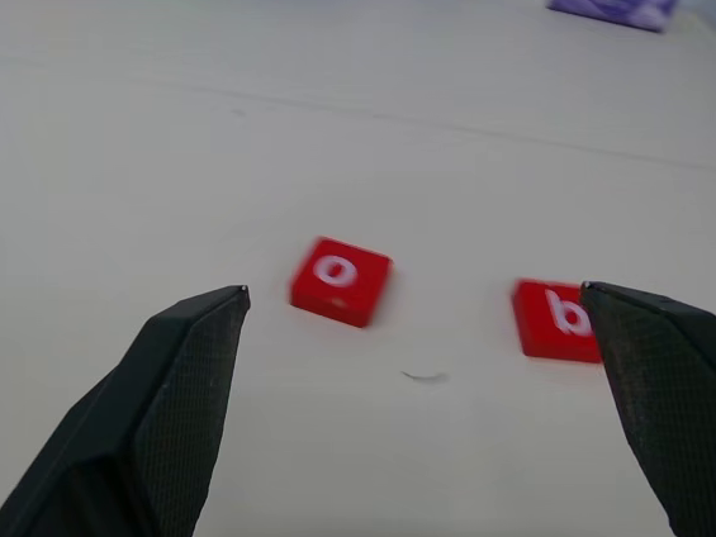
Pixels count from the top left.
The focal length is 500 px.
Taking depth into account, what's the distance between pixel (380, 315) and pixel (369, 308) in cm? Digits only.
1.7

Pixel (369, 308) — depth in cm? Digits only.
19.2

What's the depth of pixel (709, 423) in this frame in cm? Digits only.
6.7

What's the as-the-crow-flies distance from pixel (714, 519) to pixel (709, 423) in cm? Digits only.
1.2

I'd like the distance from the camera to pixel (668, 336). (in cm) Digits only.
7.5

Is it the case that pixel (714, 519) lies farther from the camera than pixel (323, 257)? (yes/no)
No.

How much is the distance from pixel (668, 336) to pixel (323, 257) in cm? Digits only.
14.4

